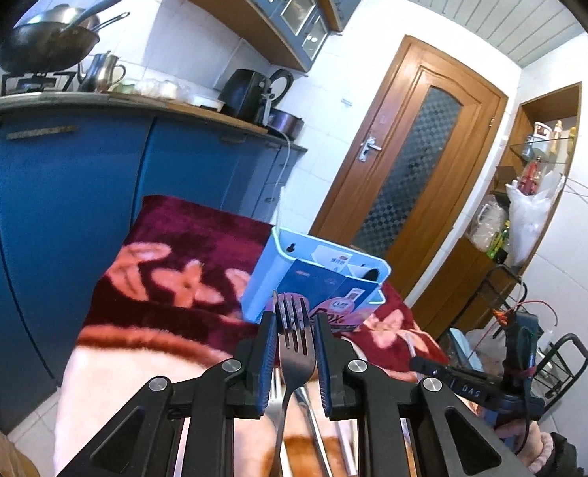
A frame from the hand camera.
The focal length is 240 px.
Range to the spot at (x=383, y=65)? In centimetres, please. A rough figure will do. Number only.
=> 128
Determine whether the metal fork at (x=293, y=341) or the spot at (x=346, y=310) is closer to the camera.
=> metal fork at (x=293, y=341)
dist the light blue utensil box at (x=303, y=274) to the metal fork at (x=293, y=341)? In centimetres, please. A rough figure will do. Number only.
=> 14
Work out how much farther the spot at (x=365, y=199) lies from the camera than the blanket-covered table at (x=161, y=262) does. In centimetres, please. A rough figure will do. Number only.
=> 124
